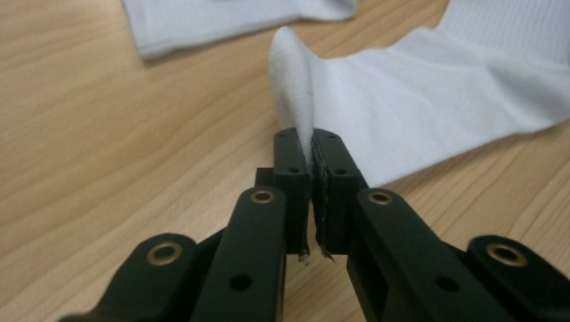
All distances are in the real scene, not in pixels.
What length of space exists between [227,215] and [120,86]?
95mm

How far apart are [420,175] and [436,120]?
3.1 cm

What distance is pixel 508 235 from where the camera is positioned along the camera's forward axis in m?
0.13

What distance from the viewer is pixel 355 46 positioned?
18.0 centimetres

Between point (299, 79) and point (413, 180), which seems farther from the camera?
point (413, 180)

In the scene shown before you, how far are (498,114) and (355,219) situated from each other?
13.1 centimetres

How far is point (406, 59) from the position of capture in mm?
171

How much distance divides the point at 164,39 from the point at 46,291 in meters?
0.14

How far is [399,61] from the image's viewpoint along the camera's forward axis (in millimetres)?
170

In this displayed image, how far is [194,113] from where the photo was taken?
15.2 centimetres

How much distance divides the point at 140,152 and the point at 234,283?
0.363 feet

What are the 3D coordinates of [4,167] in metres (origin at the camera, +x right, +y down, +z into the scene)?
(-0.130, 0.003, 0.134)

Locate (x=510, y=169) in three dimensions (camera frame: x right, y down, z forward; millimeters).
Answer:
(114, 4, 147)

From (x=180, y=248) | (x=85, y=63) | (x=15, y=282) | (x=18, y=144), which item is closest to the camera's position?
(x=180, y=248)

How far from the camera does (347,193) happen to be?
82 millimetres

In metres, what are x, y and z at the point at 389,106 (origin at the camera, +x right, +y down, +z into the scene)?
(0.054, -0.028, 0.151)

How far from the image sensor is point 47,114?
14.7cm

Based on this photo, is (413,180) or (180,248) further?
(413,180)

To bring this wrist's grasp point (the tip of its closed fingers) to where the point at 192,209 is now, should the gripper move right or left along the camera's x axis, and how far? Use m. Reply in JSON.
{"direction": "left", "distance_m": 0.051}

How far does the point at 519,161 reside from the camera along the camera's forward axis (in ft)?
0.49

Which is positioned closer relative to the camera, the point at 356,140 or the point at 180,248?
the point at 180,248

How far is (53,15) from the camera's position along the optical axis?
0.18 m

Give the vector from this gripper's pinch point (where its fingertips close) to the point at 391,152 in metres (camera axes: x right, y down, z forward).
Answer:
(0.039, -0.006, 0.022)

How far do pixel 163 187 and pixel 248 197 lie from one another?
0.07m

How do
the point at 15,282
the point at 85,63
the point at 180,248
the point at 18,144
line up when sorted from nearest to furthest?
the point at 180,248, the point at 15,282, the point at 18,144, the point at 85,63

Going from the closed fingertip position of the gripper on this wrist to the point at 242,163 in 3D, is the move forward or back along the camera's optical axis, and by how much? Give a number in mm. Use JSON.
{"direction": "forward", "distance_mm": 30}

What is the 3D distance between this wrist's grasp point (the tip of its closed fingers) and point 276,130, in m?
0.04
